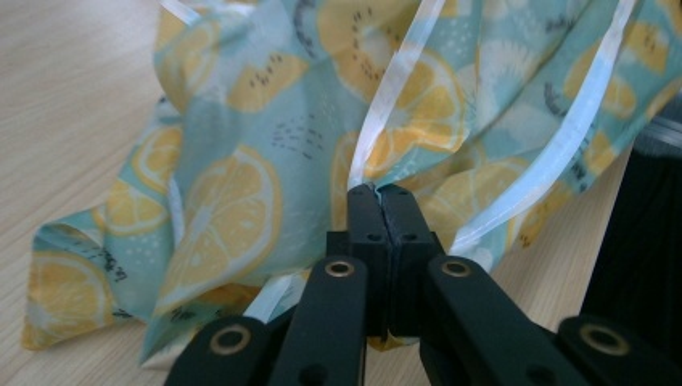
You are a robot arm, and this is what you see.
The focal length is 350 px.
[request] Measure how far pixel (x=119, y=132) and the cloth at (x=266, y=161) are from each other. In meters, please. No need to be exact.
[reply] 0.16 m.
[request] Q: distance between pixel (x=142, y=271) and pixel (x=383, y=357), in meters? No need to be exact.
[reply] 0.11 m.
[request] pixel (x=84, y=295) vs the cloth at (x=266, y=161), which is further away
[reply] Pixel (x=84, y=295).
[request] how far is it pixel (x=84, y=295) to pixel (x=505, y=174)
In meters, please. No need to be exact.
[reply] 0.17 m.
